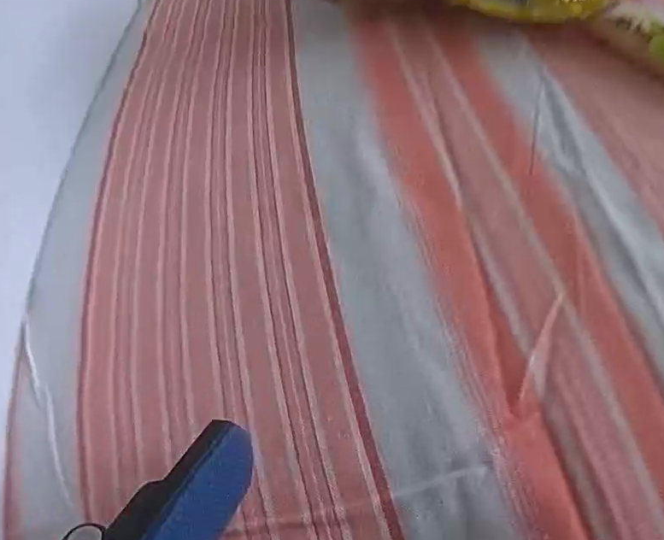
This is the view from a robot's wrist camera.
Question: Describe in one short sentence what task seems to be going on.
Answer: A gripper seems to be moving over a piece of cloth, perhaps to handle it or something on it, but the exact task isn't clear.

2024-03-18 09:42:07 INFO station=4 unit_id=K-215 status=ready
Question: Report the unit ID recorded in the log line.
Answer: The unit ID is K-215.

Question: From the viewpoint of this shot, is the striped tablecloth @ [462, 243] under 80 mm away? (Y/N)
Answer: N

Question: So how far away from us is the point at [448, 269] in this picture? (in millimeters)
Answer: 158 mm

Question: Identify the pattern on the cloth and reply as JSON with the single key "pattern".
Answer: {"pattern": "stripes"}

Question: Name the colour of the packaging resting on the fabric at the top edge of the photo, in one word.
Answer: Yellow

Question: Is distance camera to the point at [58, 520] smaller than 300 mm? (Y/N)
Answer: Y

